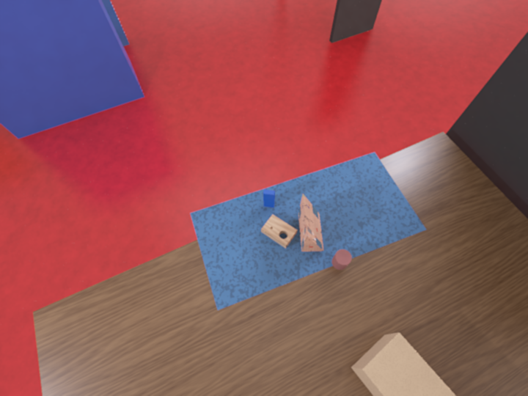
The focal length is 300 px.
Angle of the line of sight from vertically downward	28°
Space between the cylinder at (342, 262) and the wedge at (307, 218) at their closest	2.5 centimetres
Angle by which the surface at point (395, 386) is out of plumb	90°
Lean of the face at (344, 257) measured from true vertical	90°
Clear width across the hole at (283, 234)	2.1 centimetres
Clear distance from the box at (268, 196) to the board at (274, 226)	2.5 centimetres
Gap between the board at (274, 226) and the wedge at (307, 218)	0.8 centimetres
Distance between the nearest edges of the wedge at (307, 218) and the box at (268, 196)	6.1 centimetres
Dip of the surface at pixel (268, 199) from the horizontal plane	90°
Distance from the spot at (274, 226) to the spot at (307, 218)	9.9 centimetres
